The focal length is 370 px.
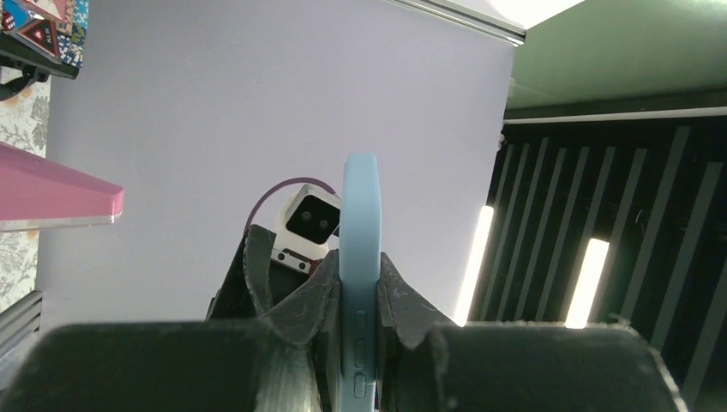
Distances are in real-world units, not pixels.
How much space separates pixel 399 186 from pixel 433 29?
0.367 m

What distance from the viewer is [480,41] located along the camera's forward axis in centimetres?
88.0

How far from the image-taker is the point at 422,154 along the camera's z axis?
34.90 inches

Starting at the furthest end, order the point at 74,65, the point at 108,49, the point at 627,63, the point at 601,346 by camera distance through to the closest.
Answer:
the point at 627,63 → the point at 108,49 → the point at 74,65 → the point at 601,346

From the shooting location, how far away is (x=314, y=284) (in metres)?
0.103

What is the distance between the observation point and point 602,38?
1292 mm

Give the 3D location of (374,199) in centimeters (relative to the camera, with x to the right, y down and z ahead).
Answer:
(0.3, -0.3, 11.4)

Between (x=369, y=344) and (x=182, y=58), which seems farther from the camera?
(x=182, y=58)

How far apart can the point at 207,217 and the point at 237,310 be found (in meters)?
0.574

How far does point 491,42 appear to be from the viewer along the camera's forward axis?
34.97 inches

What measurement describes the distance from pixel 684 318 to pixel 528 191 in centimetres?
107.7

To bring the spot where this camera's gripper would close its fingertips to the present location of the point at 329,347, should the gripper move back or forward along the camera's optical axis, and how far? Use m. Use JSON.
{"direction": "back", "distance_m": 0.075}

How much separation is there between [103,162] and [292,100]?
0.384 metres

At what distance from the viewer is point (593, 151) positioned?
1984 millimetres

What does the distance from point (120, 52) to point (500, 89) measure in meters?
0.827

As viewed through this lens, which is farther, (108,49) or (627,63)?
(627,63)

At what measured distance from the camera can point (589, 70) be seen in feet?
5.143

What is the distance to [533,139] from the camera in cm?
239.9

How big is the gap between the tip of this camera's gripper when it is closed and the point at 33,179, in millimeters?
413

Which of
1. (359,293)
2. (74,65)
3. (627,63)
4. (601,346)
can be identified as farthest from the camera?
(627,63)

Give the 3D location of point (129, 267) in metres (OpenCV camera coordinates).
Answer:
(-0.482, 0.117, 0.745)

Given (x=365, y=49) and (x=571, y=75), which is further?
(x=571, y=75)

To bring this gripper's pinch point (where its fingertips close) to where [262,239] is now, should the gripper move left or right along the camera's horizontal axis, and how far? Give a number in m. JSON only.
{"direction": "left", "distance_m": 0.075}

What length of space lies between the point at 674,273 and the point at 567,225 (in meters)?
0.589

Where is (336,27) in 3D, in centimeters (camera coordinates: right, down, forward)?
(-6.1, -38.7, 78.1)

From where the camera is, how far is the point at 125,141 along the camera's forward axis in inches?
27.75

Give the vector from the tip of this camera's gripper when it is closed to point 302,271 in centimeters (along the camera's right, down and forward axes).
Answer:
(-5.0, 3.3, 15.9)
